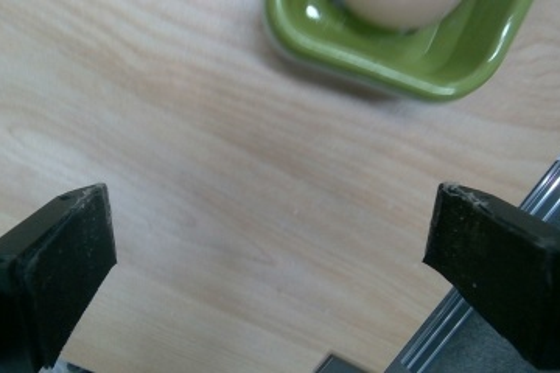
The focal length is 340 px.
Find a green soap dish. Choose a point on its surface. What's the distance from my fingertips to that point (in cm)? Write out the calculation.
Where the fingertips would meet: at (278, 206), depth: about 11.2 cm
Green soap dish: at (430, 64), depth: about 14.4 cm
Forward = object depth - fingertip depth = 14.4 - 11.2 = 3.2 cm
Right of the fingertips: about 6.8 cm
Down from the fingertips: about -5.9 cm
Straight-line distance = sqrt(forward^2 + right^2 + down^2) = sqrt(3.2^2 + 6.8^2 + (-5.9)^2) = 9.6 cm
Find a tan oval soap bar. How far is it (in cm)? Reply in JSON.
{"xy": [402, 16], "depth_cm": 12.3}
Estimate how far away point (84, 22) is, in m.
0.15
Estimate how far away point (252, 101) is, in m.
0.16
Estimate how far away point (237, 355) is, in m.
0.20
